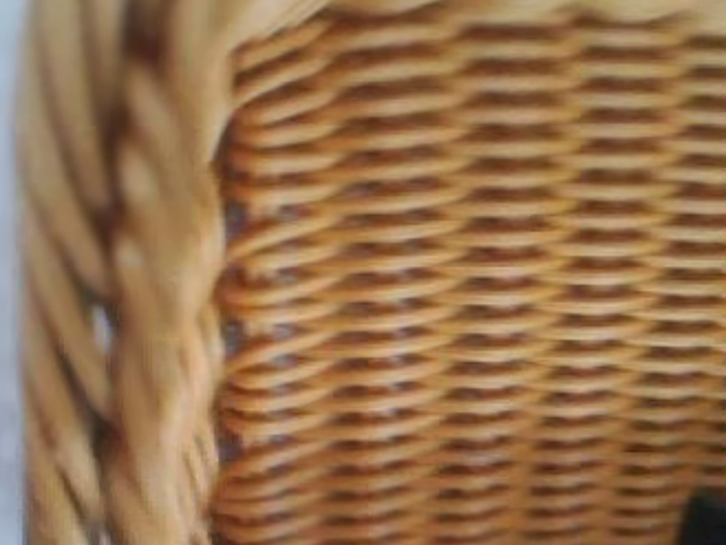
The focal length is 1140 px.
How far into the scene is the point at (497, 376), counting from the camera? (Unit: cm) Estimated at 20.3 centimetres.
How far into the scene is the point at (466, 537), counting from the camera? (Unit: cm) Estimated at 21.4 centimetres.
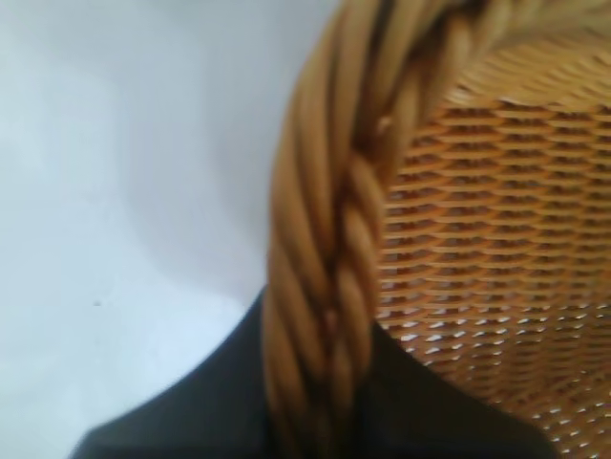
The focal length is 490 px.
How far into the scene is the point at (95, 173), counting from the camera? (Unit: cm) Estimated at 17.1 centimetres.
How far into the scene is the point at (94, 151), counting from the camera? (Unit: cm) Estimated at 16.9 centimetres.
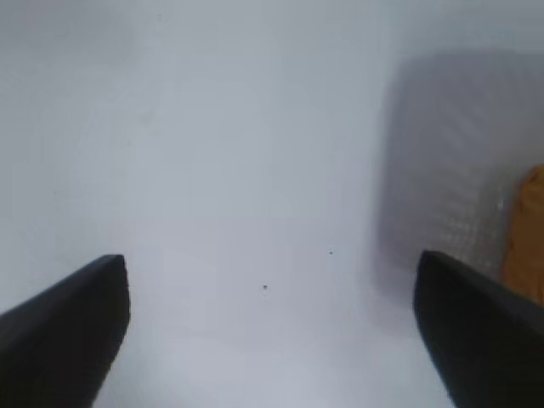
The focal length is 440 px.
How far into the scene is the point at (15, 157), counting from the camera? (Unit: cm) Estimated at 27.9 centimetres.
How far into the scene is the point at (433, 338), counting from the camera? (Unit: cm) Estimated at 11.3 centimetres.
